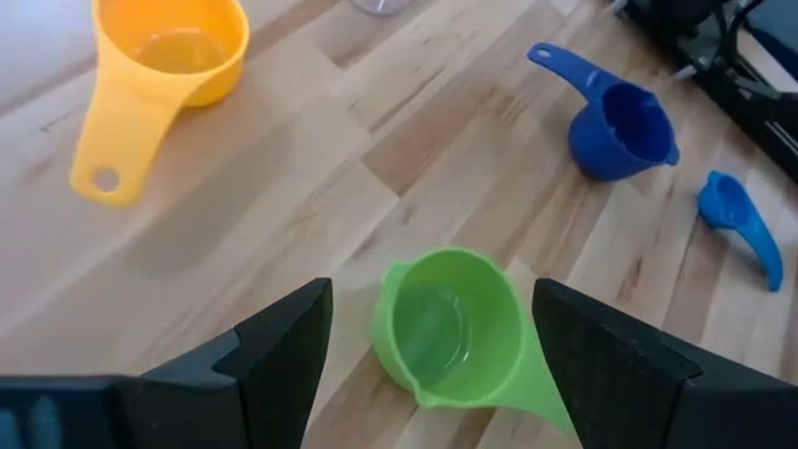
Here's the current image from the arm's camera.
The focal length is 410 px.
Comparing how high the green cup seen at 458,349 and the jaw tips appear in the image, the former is lower.
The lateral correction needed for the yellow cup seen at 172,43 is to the left.
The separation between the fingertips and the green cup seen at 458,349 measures 15.5 cm.
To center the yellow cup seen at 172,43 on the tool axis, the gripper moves 14.8 cm to the left and 7.7 cm up.
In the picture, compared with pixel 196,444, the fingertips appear higher.
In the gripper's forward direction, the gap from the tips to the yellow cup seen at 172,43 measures 16.5 cm.
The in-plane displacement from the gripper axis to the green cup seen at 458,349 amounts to 2.5 cm to the right and 10.2 cm down.
